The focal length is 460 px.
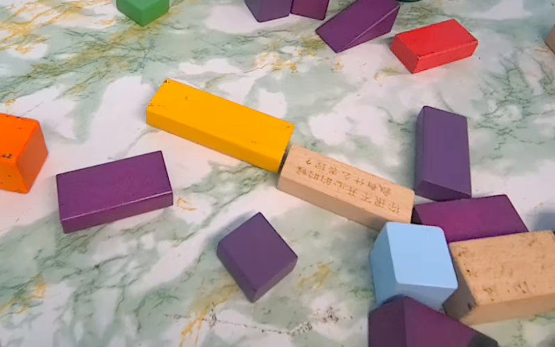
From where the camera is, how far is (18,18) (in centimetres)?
32.8

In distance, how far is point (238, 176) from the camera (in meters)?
0.287

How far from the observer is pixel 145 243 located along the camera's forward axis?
9.93 inches

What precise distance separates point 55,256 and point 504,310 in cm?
22.5

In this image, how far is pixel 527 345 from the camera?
26.3 cm

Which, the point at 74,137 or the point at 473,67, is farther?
the point at 473,67

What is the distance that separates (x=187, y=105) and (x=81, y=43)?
0.107 meters

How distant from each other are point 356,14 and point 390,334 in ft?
0.772

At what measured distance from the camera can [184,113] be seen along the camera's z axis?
0.287 meters

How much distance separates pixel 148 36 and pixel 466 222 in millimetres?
246

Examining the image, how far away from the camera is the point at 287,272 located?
0.253 meters

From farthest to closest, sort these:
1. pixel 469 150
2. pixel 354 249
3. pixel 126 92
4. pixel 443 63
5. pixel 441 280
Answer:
pixel 443 63 > pixel 469 150 > pixel 126 92 > pixel 354 249 > pixel 441 280

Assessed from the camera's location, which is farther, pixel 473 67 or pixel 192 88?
pixel 473 67

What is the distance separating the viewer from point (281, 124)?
0.972 ft

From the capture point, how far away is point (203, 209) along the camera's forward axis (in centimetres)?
27.0

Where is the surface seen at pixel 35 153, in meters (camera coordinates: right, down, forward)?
(-0.137, -0.011, 0.249)

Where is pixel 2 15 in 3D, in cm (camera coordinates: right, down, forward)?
(-21.4, -11.5, 32.6)

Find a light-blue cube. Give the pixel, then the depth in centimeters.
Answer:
[410,263], 24.2 centimeters

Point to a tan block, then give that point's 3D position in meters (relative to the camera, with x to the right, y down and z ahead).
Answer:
(513, 276), at (0.111, 0.044, 0.249)
